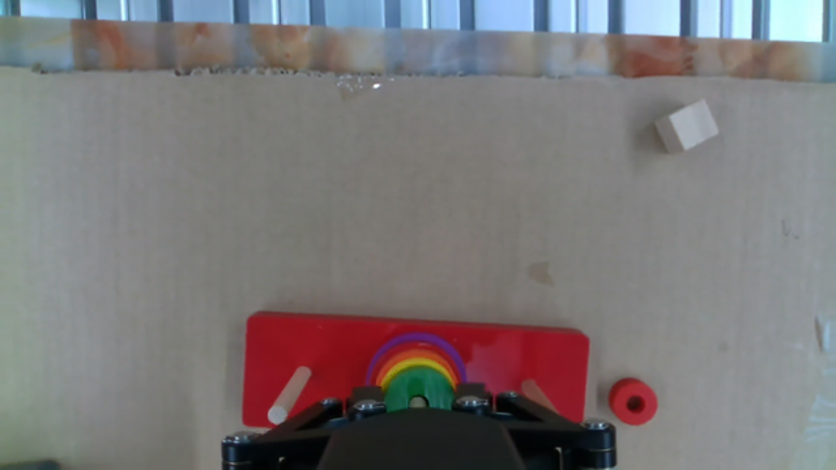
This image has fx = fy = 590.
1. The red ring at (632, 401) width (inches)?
Best guess: 1.0 inches.
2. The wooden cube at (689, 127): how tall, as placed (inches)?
Its top is 0.9 inches up.
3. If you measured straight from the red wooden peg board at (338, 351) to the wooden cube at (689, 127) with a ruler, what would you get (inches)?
Approximately 8.2 inches.
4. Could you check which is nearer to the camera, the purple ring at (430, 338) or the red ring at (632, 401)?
The purple ring sits closer.
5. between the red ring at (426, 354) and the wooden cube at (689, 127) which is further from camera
The wooden cube is more distant.
